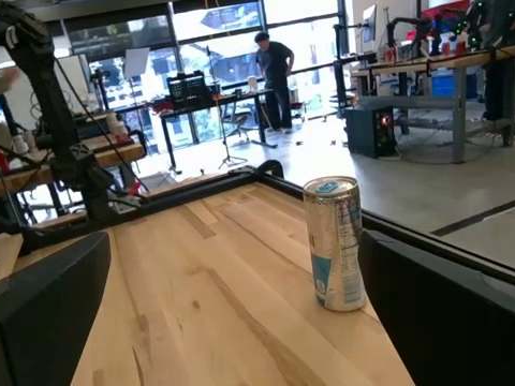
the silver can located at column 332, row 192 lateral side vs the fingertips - Right.
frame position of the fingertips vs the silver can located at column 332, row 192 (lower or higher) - Lower.
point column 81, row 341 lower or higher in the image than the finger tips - Lower.
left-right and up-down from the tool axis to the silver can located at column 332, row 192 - 4 inches right and 2 inches down.
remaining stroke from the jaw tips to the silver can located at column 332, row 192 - 8 inches.
